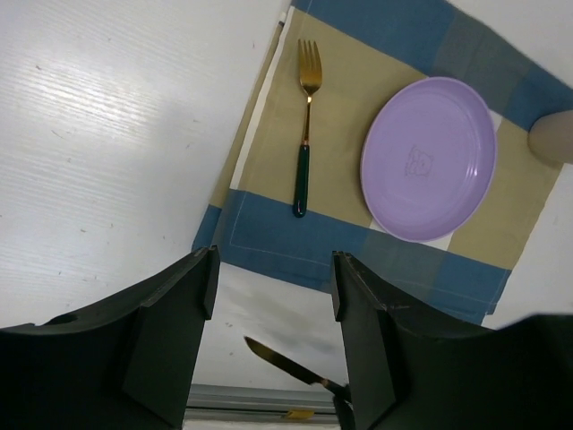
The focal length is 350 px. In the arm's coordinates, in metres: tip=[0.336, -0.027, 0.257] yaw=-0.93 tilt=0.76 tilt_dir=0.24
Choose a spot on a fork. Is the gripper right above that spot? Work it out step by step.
Fork: pixel (309, 58)
Where the gripper would land: (203, 191)
Offset right in the picture ≈ 0.110 m
Offset up in the picture ≈ 0.137 m
Picture right, in the arm's axes = (cos(yaw), sin(yaw)) = (cos(-0.93), sin(-0.93)) = (0.598, -0.802)
Picture up, in the arm's axes = (-sin(yaw), cos(yaw)) = (0.802, 0.598)
Move = offset right * picture right + offset up * picture up = 0.110 * (0.598, -0.802) + 0.137 * (0.802, 0.598) = (0.176, -0.006) m
Goal = tip + move = (0.336, -0.027) + (0.176, -0.006) = (0.512, -0.033) m
Distance to move = sqrt(0.176^2 + (-0.006)^2) = 0.176 m
Lined up (within 0.02 m)? 0.176 >= 0.02, so no
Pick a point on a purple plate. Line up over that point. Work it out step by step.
Purple plate: pixel (431, 147)
Where the gripper would land: (203, 191)
Offset right in the picture ≈ 0.282 m
Offset up in the picture ≈ 0.049 m
Picture right, in the arm's axes = (cos(yaw), sin(yaw)) = (cos(-0.93), sin(-0.93)) = (0.598, -0.802)
Picture up, in the arm's axes = (-sin(yaw), cos(yaw)) = (0.802, 0.598)
Move = offset right * picture right + offset up * picture up = 0.282 * (0.598, -0.802) + 0.049 * (0.802, 0.598) = (0.208, -0.197) m
Goal = tip + move = (0.336, -0.027) + (0.208, -0.197) = (0.544, -0.224) m
Distance to move = sqrt(0.208^2 + (-0.197)^2) = 0.286 m
Lined up to begin with (within 0.02 m)? 0.286 >= 0.02, so no
